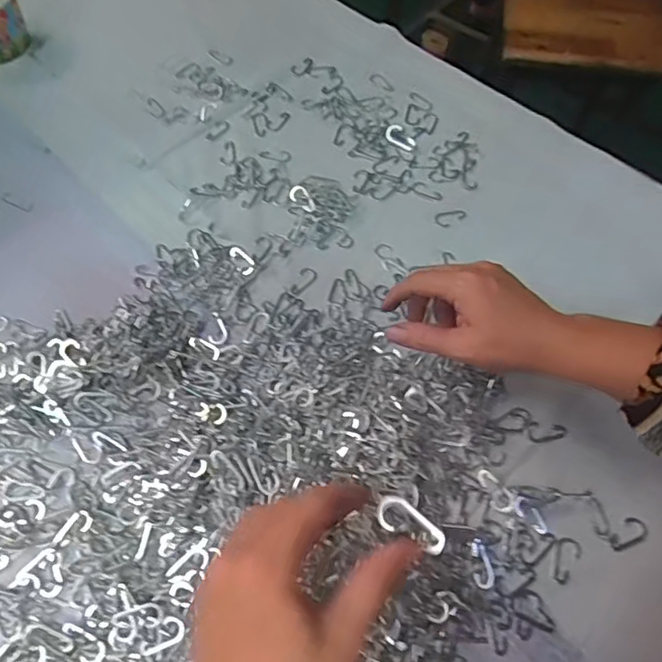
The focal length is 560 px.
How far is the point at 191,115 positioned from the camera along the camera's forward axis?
682 mm

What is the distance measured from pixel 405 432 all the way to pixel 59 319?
346 millimetres

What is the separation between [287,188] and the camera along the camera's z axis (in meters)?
0.630

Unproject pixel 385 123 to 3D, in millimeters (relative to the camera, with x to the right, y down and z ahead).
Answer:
(59, -241, 685)

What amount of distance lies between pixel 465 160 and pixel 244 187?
0.831 ft

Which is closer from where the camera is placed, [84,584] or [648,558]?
[84,584]

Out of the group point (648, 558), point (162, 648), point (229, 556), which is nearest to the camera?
point (229, 556)

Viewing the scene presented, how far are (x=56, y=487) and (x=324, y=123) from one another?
0.506m

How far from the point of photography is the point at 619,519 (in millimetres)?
463

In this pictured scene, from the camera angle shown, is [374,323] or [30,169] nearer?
[374,323]

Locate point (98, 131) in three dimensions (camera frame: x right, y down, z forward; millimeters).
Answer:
(-275, -234, 652)

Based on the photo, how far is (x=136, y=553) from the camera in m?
0.413

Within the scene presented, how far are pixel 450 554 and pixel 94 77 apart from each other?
0.685m

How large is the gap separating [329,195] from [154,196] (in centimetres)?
19.4

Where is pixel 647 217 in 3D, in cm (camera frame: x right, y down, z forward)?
(32.6, -11.5, 63.2)

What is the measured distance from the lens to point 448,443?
479 mm

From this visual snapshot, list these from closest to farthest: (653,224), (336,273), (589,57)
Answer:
1. (336,273)
2. (653,224)
3. (589,57)

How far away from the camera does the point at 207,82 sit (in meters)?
0.712

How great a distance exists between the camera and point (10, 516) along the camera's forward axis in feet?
1.381

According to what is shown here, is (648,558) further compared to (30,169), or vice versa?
(30,169)

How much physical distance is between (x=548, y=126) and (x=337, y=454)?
483mm

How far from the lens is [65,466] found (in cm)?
44.9

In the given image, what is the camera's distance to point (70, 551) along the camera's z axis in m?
0.411
